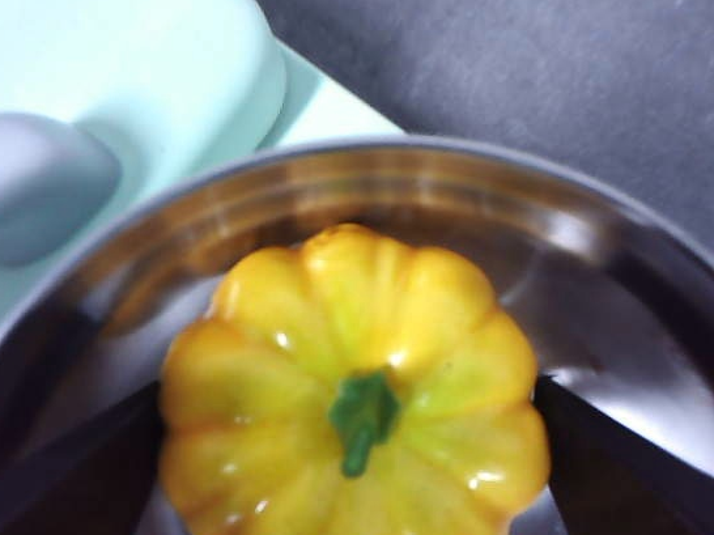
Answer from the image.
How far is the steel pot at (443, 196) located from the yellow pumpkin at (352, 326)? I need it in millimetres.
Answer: 31 millimetres.
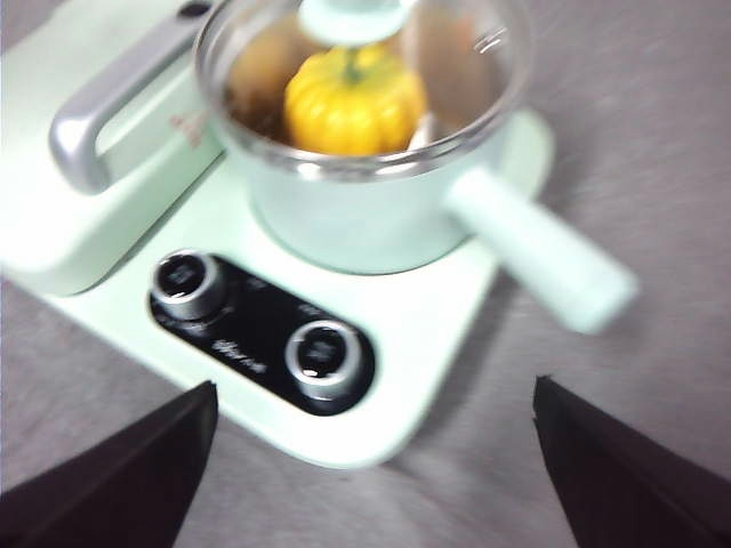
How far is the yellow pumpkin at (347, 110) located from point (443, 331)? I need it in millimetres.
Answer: 130 millimetres.
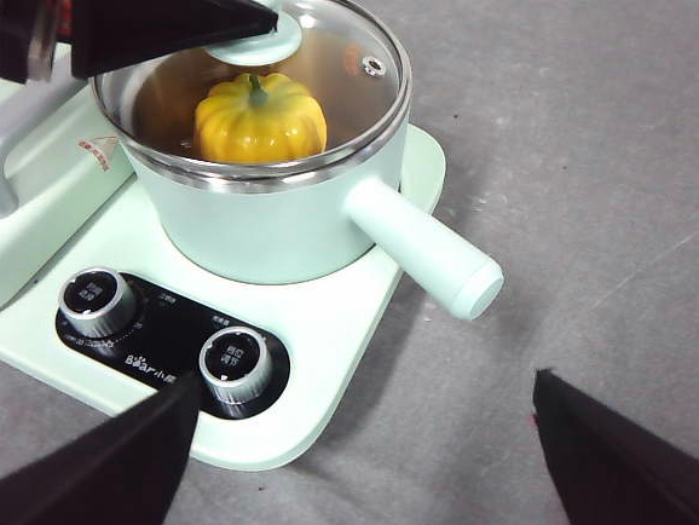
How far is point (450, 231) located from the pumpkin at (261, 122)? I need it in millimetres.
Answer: 135 millimetres.
